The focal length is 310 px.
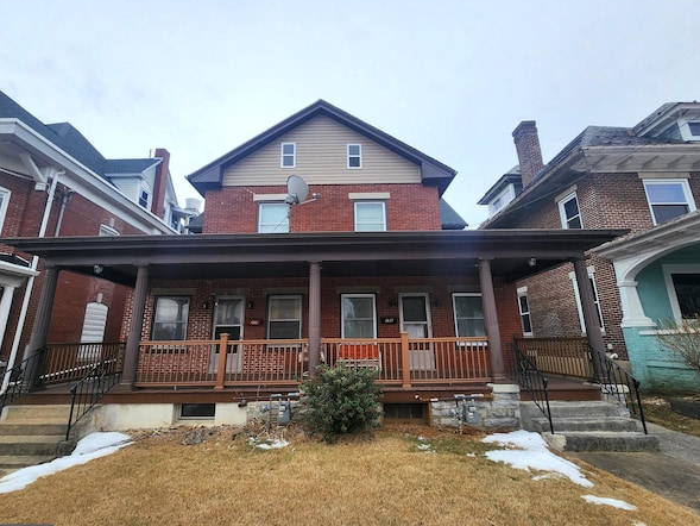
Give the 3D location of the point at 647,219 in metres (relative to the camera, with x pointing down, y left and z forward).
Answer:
(-1.45, -10.00, 10.94)

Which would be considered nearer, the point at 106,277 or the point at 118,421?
the point at 118,421

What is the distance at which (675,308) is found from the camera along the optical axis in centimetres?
991

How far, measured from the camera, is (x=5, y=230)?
30.2ft

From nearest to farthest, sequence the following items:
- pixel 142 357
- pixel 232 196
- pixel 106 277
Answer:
pixel 142 357
pixel 106 277
pixel 232 196

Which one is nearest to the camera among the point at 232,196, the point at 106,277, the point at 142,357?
the point at 142,357

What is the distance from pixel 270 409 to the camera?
20.5 ft

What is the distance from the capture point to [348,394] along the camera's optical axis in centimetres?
557

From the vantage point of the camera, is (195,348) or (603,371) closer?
(603,371)

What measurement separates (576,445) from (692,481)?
1.29 m

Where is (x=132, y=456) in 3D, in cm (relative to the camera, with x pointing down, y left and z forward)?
(316, 356, 497)

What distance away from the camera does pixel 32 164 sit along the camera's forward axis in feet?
31.4

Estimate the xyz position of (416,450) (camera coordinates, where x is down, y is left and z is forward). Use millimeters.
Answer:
(3043, -1072, 5076)

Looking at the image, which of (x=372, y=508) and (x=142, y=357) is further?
(x=142, y=357)

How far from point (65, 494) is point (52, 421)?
2.97m

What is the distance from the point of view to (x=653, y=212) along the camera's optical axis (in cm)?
1108

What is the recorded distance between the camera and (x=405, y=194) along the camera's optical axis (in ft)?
35.2

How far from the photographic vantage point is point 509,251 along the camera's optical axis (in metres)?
7.41

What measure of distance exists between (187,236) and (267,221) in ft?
12.4

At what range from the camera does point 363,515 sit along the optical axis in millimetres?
3259

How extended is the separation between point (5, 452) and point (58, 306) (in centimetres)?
676

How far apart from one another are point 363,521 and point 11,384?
8745mm

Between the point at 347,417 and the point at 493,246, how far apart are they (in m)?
4.90
